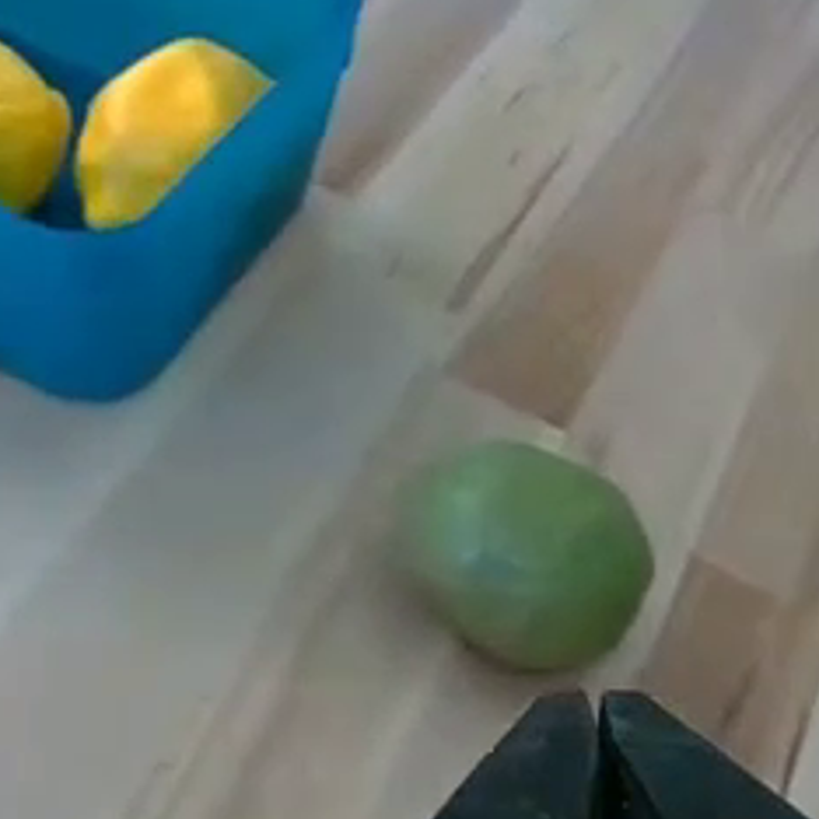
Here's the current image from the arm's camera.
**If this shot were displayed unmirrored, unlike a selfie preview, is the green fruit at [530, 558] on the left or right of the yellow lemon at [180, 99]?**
Right.

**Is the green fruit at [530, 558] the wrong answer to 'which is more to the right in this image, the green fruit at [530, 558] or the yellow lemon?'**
No.

